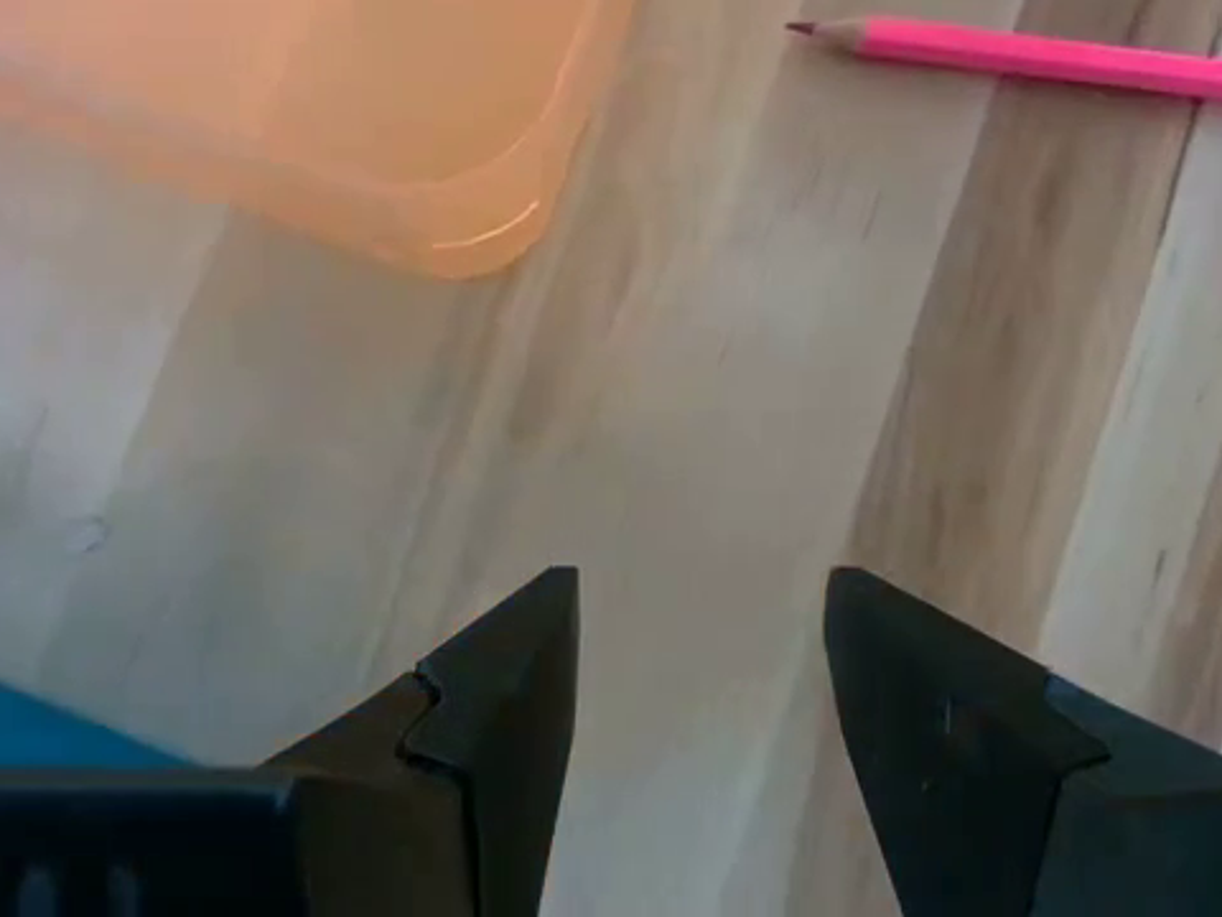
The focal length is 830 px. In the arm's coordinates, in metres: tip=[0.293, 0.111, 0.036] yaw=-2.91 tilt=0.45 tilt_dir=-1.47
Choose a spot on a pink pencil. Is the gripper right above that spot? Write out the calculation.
Pink pencil: at (1172, 67)
Going straight down, the gripper lands at: (678, 589)
Error right in the image ~ 0.103 m
Error up in the image ~ 0.107 m
Image right, in the arm's axes = (cos(yaw), sin(yaw)) = (cos(-2.91), sin(-2.91)) = (-0.973, -0.230)
Image up, in the arm's axes = (-sin(yaw), cos(yaw)) = (0.230, -0.973)
Move = error right * image right + error up * image up = 0.103 * (-0.973, -0.230) + 0.107 * (0.230, -0.973) = (-0.076, -0.128) m
New position = tip + move = (0.293, 0.111) + (-0.076, -0.128) = (0.217, -0.017) m
Distance to move = sqrt((-0.076)**2 + (-0.128)**2) = 0.149 m
Lined up (within 0.02 m)? 0.149 >= 0.02, so no
